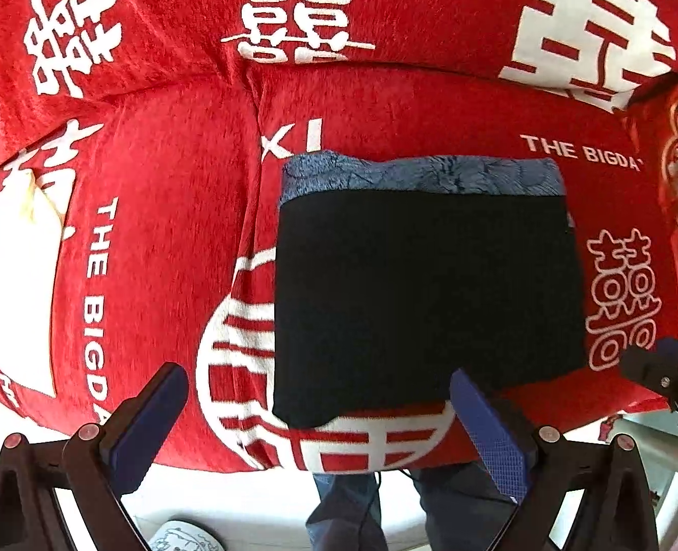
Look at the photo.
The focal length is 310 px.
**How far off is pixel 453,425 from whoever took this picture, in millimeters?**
268 mm

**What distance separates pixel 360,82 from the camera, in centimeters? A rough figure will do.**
35 cm

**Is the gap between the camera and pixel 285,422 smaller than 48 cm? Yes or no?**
yes

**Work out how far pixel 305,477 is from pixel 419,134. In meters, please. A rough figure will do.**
0.79 m

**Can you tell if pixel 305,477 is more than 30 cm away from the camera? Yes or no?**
yes

